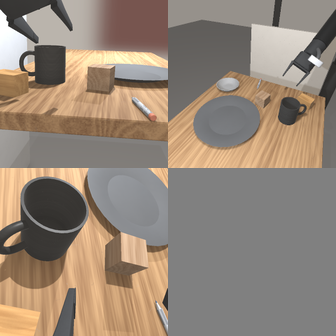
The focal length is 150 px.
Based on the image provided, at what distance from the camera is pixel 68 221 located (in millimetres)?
223

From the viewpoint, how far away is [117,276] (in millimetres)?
254

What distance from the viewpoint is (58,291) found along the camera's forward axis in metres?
0.208

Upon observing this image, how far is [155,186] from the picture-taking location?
1.315 ft

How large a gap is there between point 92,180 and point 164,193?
22.2cm

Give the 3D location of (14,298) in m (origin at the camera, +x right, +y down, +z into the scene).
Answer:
(-0.088, 0.059, 0.184)

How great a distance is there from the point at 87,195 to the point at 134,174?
0.173 metres

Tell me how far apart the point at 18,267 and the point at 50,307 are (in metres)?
0.070

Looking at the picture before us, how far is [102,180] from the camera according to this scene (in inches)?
12.93

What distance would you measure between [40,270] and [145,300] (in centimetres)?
18.9

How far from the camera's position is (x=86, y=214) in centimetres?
16.9

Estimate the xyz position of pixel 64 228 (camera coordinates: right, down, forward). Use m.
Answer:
(-0.032, -0.038, 0.243)

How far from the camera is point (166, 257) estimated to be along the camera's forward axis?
323mm

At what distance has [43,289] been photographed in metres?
0.201

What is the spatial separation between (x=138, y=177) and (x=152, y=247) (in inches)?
7.97

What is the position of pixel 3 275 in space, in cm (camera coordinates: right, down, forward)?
(-10.5, 3.0, 19.0)

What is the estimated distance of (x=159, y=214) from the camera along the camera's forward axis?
0.369 metres
